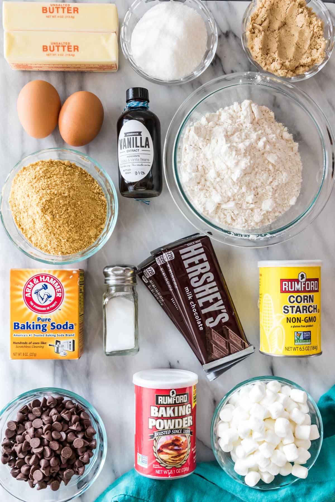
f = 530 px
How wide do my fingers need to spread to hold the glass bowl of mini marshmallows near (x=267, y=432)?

Approximately 11.3 centimetres.

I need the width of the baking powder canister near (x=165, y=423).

I'd say 5.9 centimetres.

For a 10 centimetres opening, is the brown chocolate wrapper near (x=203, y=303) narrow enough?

yes

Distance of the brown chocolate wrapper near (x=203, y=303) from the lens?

57.2 centimetres or so.

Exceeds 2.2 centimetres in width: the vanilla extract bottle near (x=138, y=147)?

yes

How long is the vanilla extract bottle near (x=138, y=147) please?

Around 11.3 centimetres long.

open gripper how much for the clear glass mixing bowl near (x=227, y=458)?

Around 11.6 centimetres, I'd say.

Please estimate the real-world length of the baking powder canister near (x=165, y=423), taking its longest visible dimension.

Probably 10.9 centimetres.

